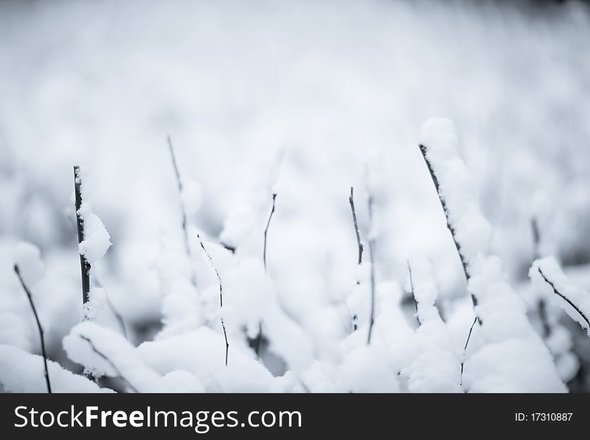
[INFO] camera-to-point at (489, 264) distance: 23.2 cm
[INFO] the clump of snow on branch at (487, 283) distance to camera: 22.9 cm
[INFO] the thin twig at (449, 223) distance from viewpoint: 23.1 cm
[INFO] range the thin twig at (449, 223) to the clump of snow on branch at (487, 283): 4.6 cm
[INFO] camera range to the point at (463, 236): 22.7 cm
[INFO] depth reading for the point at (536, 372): 21.6 cm
